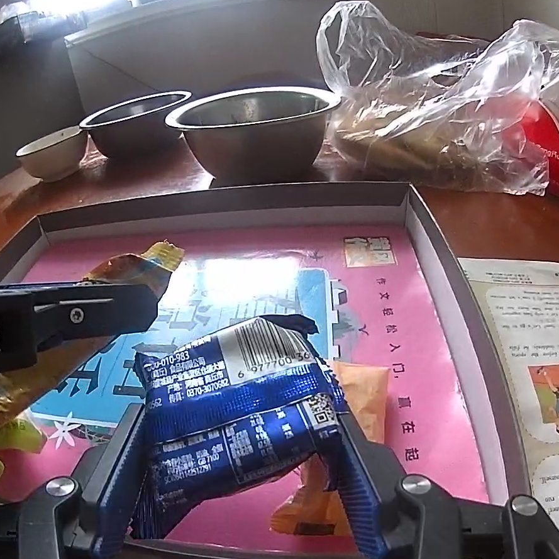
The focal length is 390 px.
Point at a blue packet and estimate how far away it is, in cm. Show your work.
Location: (241, 403)
Opposite edges: (150, 444), (340, 389)
Apparent size = √((340 − 150)² + (444 − 389)²) = 198 px
True size ≈ 5.5 cm
Distance from the camera = focal length × true size ÷ apparent size = 390 × 5.5 ÷ 198 = 10.8 cm
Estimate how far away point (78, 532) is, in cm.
6.6
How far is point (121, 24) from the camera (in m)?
1.00
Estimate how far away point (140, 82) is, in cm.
115.1
